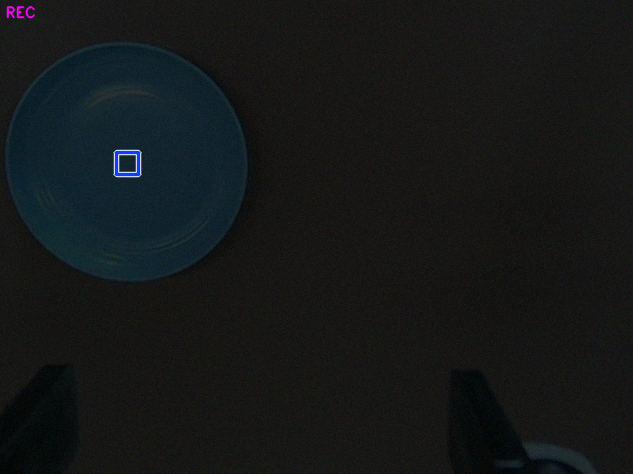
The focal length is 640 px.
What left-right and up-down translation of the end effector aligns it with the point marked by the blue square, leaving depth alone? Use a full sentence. The horizontal and vertical correction to target the point marked by the blue square is 14.1 cm to the left and 0.8 cm up.
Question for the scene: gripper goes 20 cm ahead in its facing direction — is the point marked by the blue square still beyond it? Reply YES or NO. YES.
